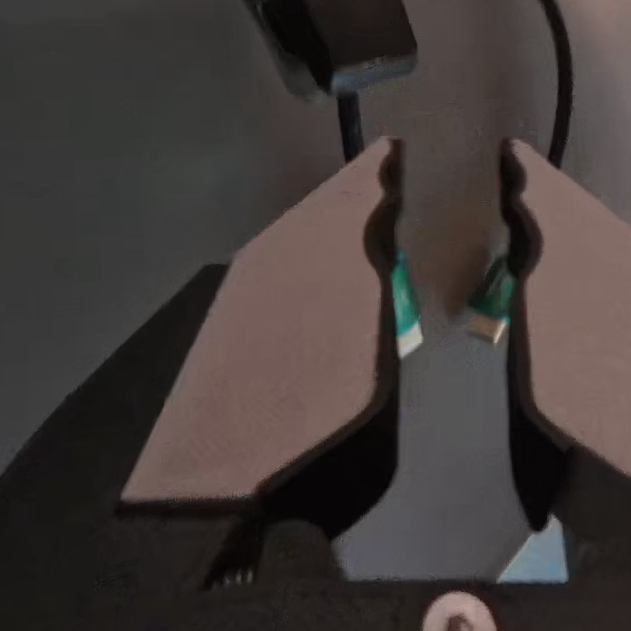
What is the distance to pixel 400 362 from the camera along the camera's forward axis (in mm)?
228

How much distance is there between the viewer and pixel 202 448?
0.076 m

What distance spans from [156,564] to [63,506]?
0.013 m

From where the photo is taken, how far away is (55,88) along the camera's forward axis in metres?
0.178

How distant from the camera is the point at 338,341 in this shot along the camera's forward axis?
0.085 metres

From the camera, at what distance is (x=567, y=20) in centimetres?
28.1

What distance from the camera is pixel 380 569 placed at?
224mm

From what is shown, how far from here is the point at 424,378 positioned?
0.765ft

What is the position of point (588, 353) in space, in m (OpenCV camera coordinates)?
(0.035, 0.005, 0.077)

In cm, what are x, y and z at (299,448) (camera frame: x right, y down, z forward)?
(-0.1, 1.4, 7.3)

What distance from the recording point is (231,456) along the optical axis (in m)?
0.075

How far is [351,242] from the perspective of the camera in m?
0.100

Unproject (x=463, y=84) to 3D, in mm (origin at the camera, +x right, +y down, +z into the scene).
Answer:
(63, -98, 246)
